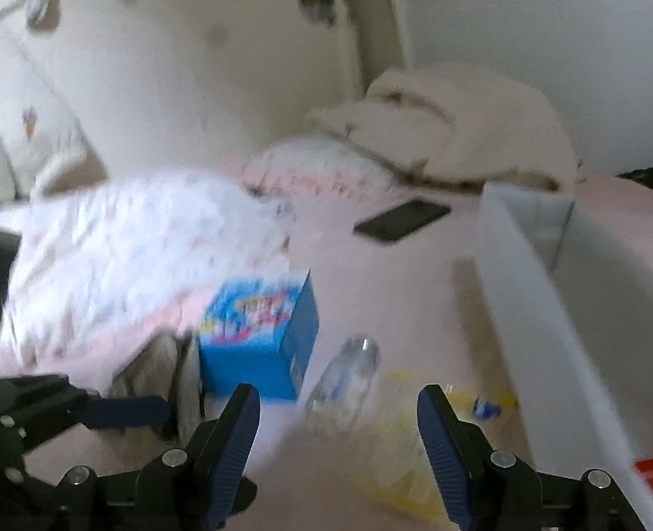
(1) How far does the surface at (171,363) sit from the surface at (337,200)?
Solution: 20.2 inches
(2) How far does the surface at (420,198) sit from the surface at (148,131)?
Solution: 22.3 inches
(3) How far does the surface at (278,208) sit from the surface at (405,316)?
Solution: 15.5 inches
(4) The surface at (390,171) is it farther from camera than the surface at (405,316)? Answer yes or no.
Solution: yes
